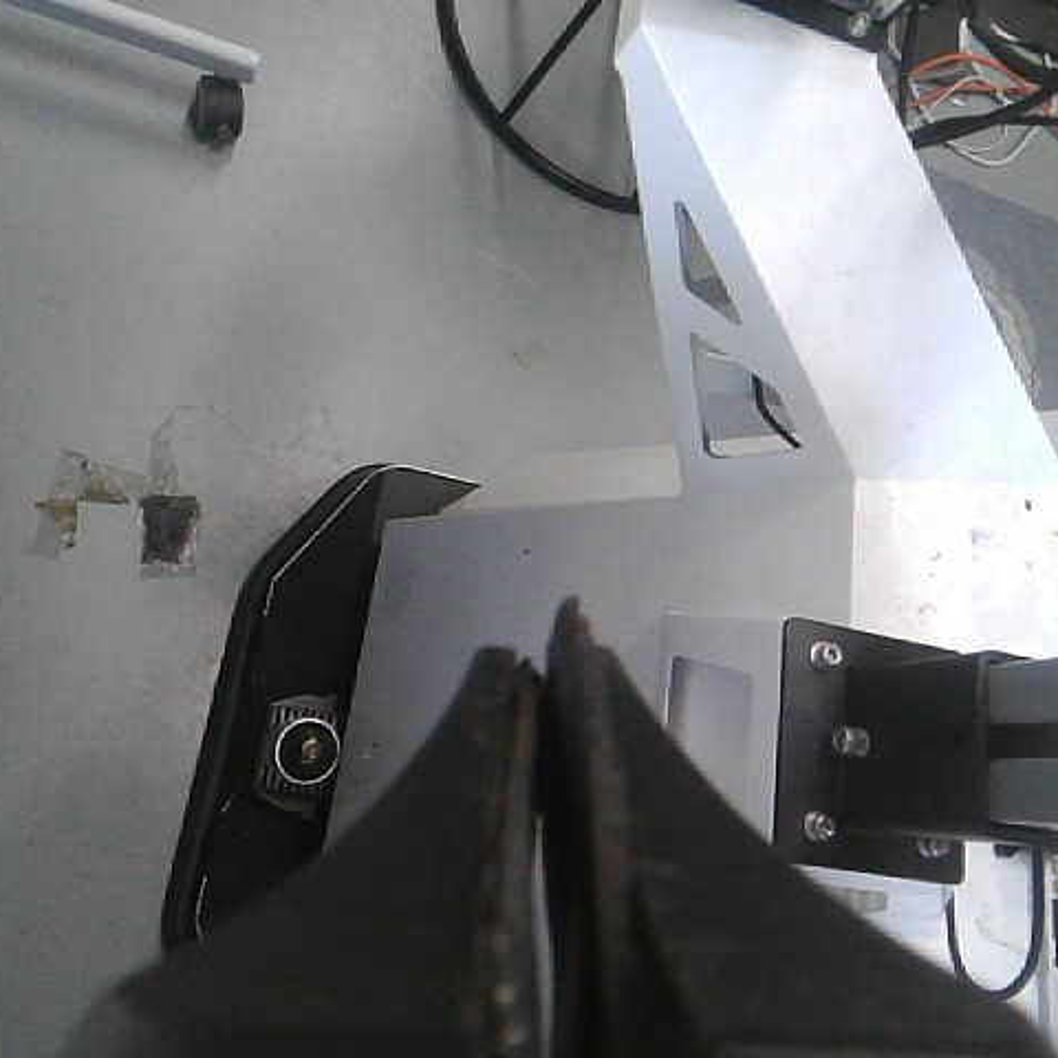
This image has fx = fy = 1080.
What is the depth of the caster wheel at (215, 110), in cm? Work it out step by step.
True span: about 6.3 cm
Edge pixels: (212, 144), (219, 78)
Apparent span = sqrt((219 - 212)^2 + (144 - 78)^2) = 66 px
Depth = focal length * true span / apparent span = 1080 * 6.3 / 66 = 103.1 cm
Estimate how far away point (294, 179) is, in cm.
111.7
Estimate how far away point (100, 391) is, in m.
0.997
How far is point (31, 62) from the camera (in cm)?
104.2
